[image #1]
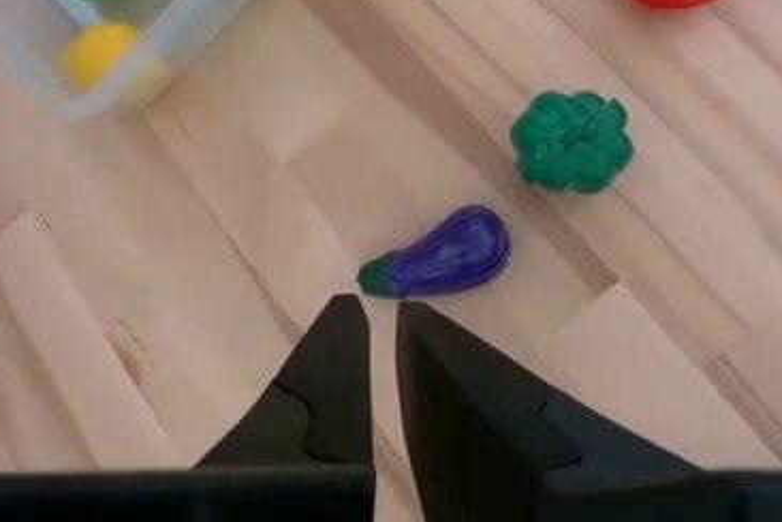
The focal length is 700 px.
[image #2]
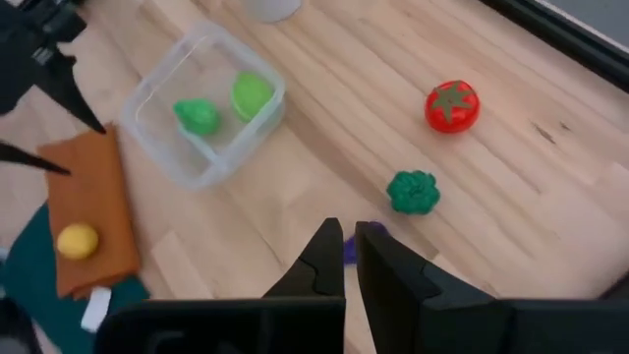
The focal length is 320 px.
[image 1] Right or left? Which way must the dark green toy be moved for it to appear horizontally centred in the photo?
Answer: Left
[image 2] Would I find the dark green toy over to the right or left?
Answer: Right
